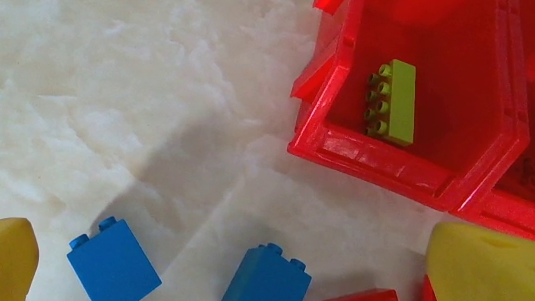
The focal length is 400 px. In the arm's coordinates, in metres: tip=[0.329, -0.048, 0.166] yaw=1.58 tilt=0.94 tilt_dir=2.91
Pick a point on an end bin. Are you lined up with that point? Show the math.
End bin: pixel (384, 160)
Going straight down, the gripper lands at: (156, 263)
Offset right in the picture ≈ 0.139 m
Offset up in the picture ≈ 0.063 m
Picture right, in the arm's axes = (cos(yaw), sin(yaw)) = (cos(1.58), sin(1.58)) = (-0.009, 1.000)
Picture up, in the arm's axes = (-sin(yaw), cos(yaw)) = (-1.000, -0.009)
Move = offset right × picture right + offset up × picture up = 0.139 × (-0.009, 1.000) + 0.063 × (-1.000, -0.009) = (-0.064, 0.138) m
Goal = tip + move = (0.329, -0.048) + (-0.064, 0.138) = (0.265, 0.090) m
Distance to move = √((-0.064)² + 0.138²) = 0.152 m
Lined up (within 0.02 m)? 0.152 ≥ 0.02, so no
